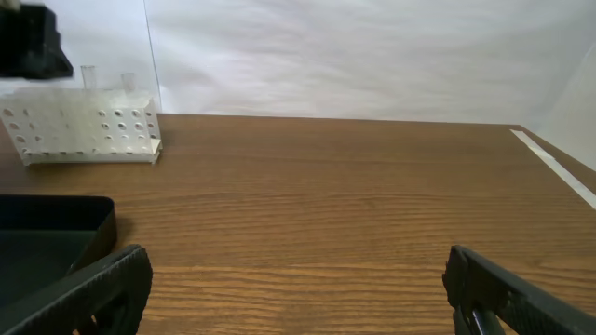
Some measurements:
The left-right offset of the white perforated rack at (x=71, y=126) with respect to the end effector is 32.4 centimeters to the left.
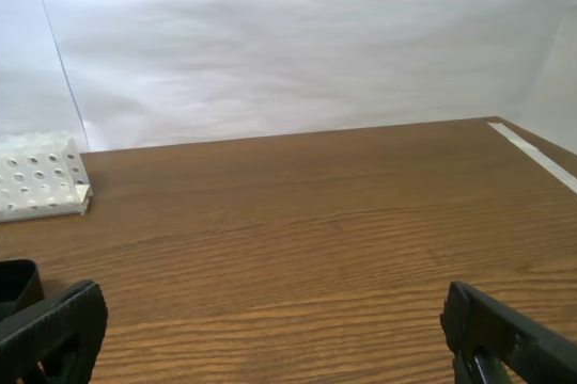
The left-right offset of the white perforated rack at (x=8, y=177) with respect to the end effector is 32.8 centimeters to the left.
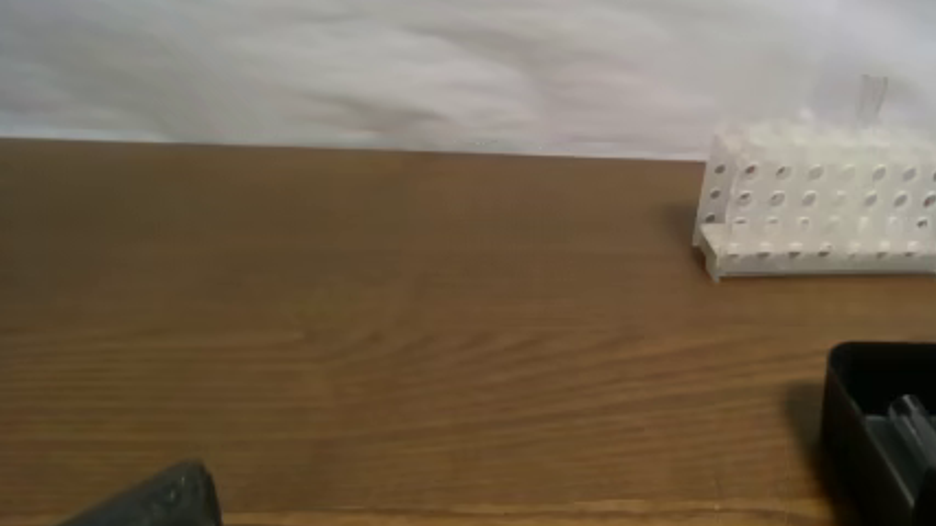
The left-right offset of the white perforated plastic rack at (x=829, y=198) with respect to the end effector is 16.4 centimeters to the right.
